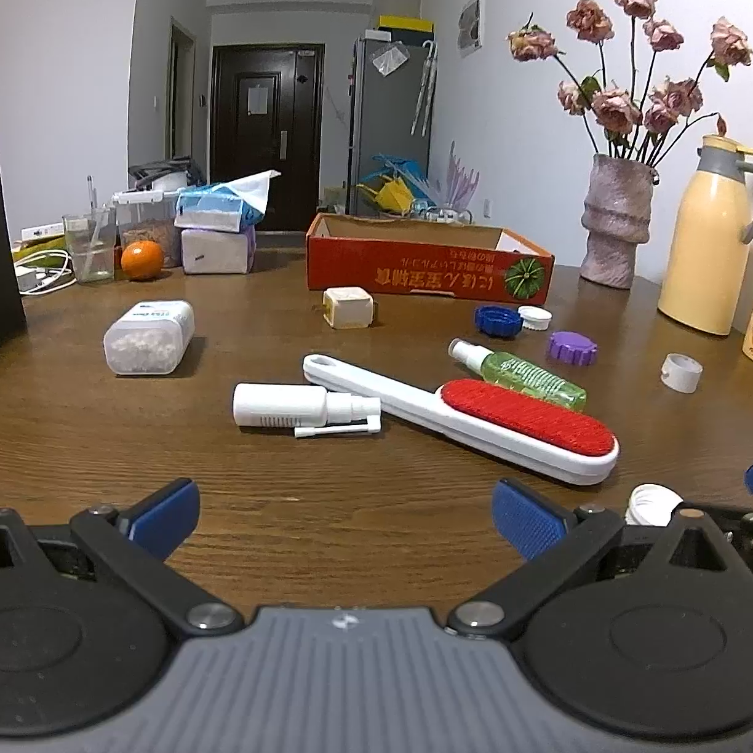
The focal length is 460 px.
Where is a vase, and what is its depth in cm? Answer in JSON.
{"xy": [617, 220], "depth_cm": 68.0}
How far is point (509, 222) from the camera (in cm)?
177.8
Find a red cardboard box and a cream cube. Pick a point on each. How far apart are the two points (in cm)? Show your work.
Red cardboard box: at (427, 269), depth ≈ 56.9 cm
Cream cube: at (348, 307), depth ≈ 46.3 cm
Offset in the image plane ≈ 11.9 cm
Depth offset = 56.9 - 46.3 = 10.6 cm
Straight-line distance = sqrt(offset in the image plane^2 + depth offset^2) = sqrt(11.9^2 + 10.6^2) = 15.9 cm
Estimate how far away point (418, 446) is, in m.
0.30
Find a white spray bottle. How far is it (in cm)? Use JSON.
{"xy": [298, 406], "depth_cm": 29.5}
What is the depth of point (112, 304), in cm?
52.5
